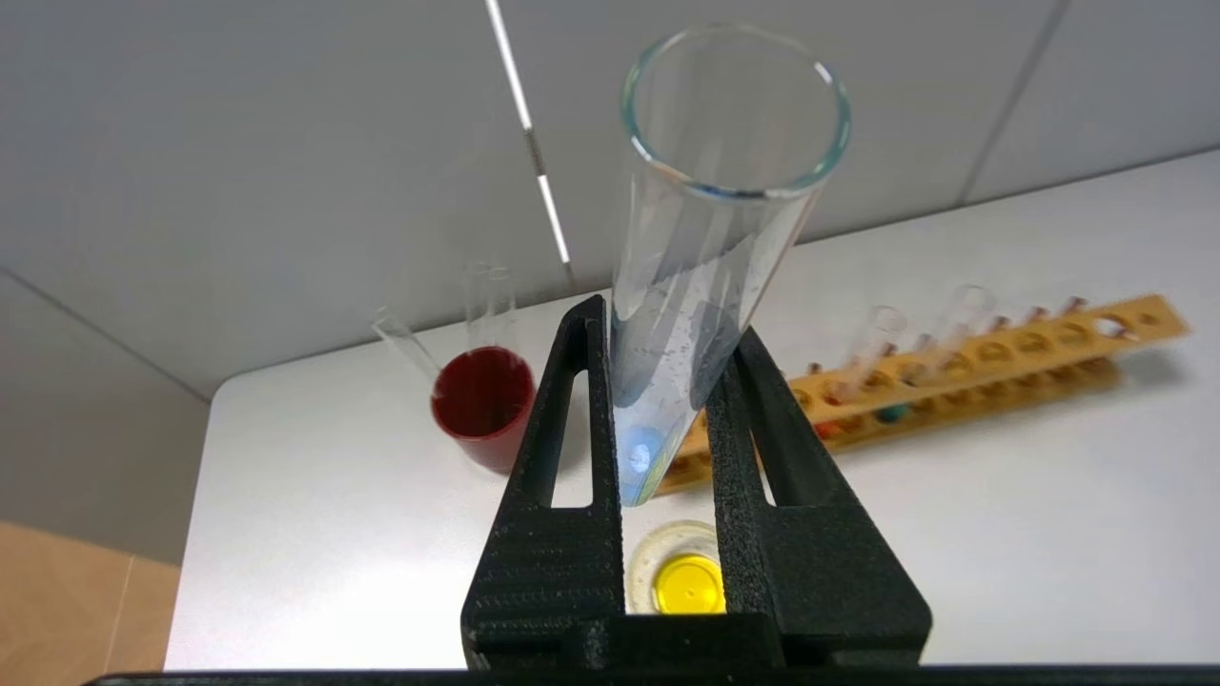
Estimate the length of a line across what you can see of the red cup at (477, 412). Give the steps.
Physical size ≈ 8.9 cm
Edges: (466, 452), (497, 347)
Size in the image = sqrt((497 - 466)^2 + (452 - 347)^2) = 109 px
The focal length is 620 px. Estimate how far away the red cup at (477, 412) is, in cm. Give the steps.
Depth = focal length * physical size / size in the image = 620 * 8.9 / 109 = 50.6 cm
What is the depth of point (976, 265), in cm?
59.4
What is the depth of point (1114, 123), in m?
0.57
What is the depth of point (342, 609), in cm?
50.1
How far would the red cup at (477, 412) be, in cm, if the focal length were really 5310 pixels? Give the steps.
Depth = focal length * physical size / size in the image = 5310 * 8.9 / 109 = 433.6 cm
